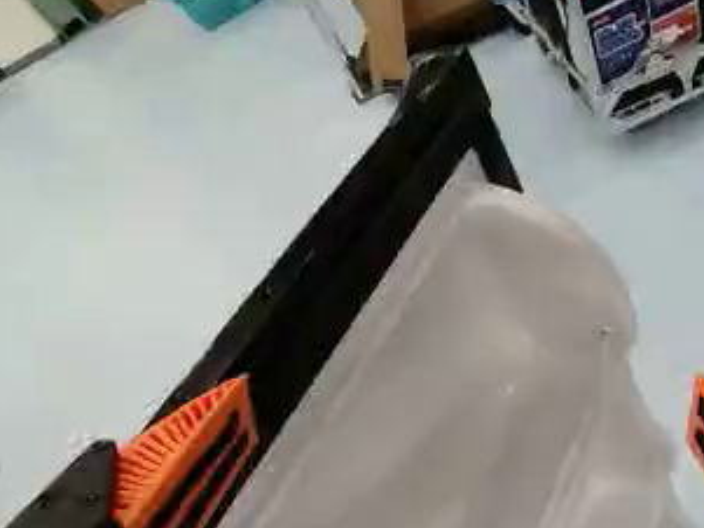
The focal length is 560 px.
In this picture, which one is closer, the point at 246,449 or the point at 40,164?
the point at 246,449

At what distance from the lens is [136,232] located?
232.9 cm

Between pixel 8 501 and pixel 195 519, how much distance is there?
1.72 meters

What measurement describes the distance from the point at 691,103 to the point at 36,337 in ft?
7.15

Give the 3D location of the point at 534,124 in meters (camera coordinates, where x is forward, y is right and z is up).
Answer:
(1.538, 0.523, 0.401)

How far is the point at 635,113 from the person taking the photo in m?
1.25

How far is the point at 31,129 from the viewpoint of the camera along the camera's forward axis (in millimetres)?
4288

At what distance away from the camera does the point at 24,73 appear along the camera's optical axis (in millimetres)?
5986

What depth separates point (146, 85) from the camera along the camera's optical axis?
12.249 ft

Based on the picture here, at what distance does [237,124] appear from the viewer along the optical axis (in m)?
2.60

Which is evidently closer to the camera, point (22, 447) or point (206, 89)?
point (22, 447)

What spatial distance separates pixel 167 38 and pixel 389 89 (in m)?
2.86

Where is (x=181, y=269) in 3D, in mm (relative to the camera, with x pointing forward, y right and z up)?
(1960, -535, -20)

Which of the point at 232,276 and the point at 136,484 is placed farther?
the point at 232,276

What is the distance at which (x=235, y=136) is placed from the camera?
8.281 feet

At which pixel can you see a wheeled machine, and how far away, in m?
(677, 3), 1.098 m

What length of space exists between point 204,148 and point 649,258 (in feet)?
6.65

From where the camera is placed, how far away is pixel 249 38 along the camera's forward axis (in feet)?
11.28
